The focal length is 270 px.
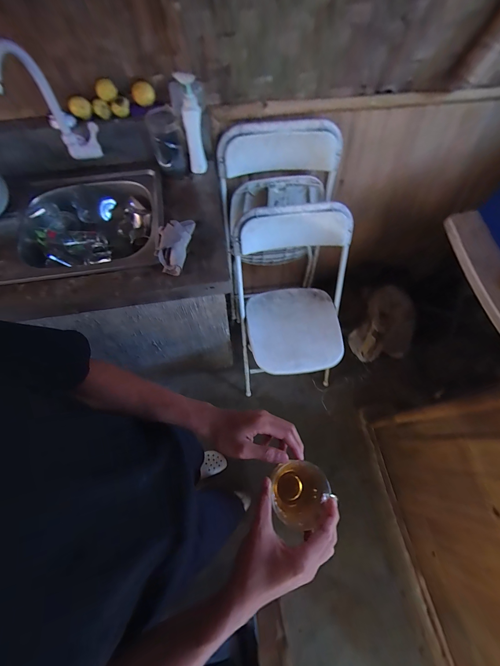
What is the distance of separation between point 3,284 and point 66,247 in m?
0.186

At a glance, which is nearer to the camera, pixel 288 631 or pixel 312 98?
pixel 312 98

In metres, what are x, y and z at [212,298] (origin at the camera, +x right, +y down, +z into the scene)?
(-0.116, -0.106, 0.843)

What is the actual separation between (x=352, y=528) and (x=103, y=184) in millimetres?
1715

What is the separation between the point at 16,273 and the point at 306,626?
1.636 meters

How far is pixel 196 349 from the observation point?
3.938 feet

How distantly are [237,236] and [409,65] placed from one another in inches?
30.05

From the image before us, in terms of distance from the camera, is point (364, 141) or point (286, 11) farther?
point (364, 141)

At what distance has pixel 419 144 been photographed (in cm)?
107.7

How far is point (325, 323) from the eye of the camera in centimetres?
117.9

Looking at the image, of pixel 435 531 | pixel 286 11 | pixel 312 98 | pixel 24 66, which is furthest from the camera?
pixel 435 531

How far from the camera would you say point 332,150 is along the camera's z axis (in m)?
1.014

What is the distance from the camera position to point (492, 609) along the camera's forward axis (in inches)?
31.63

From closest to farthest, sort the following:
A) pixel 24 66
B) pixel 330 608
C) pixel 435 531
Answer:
pixel 24 66, pixel 435 531, pixel 330 608

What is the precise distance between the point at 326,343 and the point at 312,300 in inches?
8.55

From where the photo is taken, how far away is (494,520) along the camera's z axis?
0.715 m

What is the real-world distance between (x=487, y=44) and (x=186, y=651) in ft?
5.182

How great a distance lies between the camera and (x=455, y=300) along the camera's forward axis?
4.500ft

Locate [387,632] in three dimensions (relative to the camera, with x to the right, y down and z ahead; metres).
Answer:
(0.549, 1.199, 1.086)

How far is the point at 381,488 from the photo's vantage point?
126.3 centimetres

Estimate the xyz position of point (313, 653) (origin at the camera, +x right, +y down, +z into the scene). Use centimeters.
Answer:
(24.7, 125.6, 106.3)

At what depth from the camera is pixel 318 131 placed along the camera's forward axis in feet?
3.062

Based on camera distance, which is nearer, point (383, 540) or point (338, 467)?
point (383, 540)
